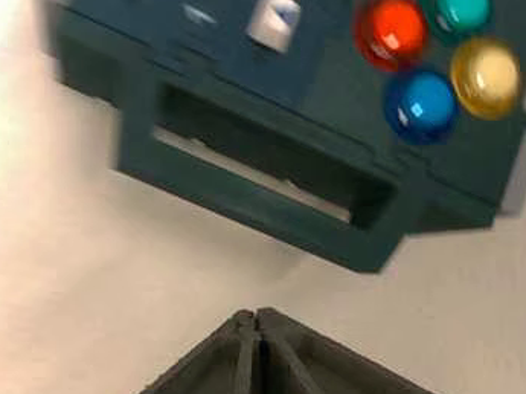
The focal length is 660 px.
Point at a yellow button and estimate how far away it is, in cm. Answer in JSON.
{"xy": [482, 69], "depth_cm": 27.8}
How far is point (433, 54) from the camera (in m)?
0.283
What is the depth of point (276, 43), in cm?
26.5
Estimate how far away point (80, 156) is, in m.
0.333
